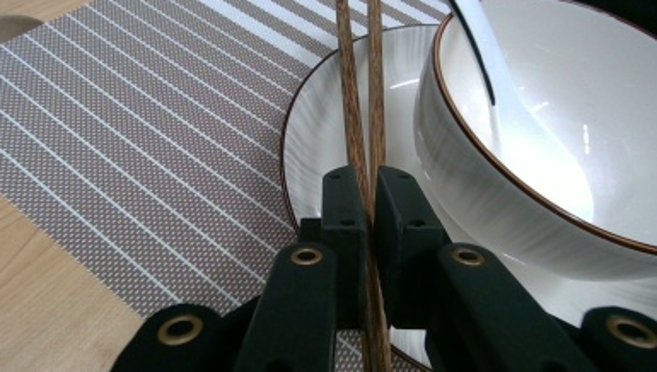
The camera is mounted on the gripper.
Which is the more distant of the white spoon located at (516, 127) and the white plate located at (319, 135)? white plate
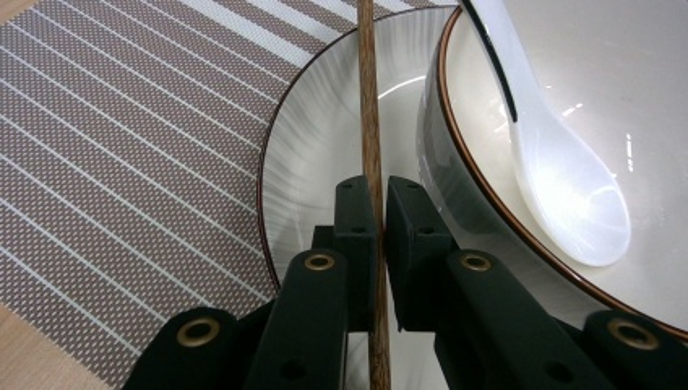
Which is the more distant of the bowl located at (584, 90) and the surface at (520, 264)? bowl located at (584, 90)
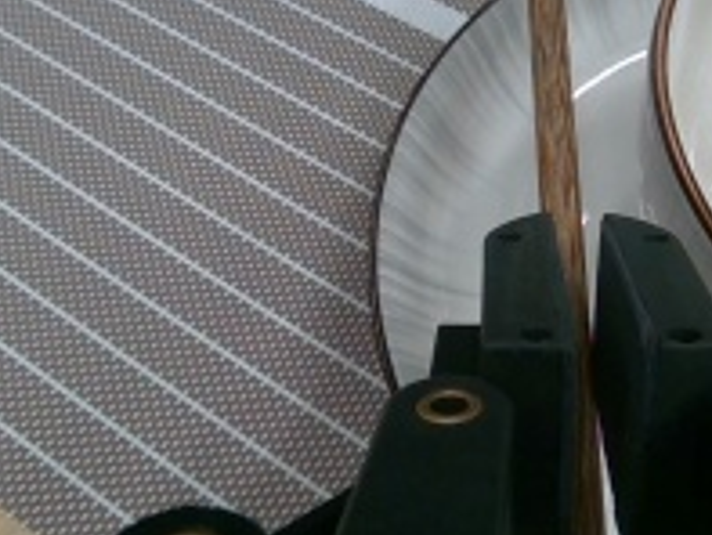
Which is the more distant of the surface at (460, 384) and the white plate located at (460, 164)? white plate located at (460, 164)
